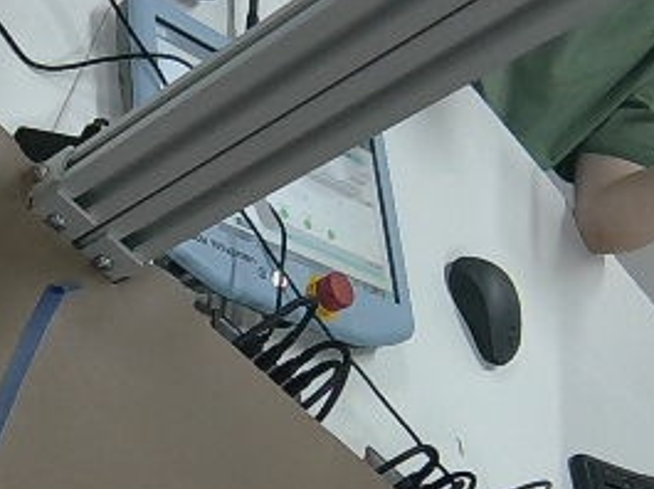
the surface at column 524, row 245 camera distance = 1282 mm
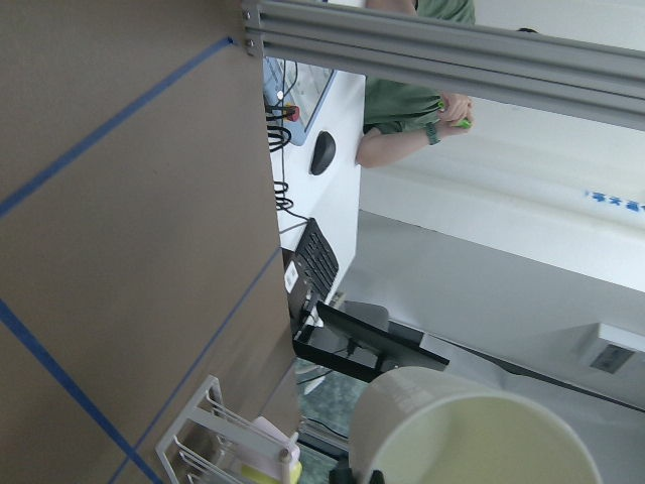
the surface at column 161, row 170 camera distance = 461 mm
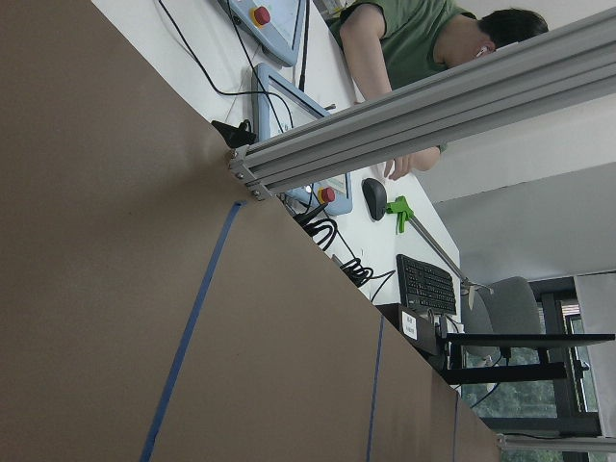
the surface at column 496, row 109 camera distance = 394 mm
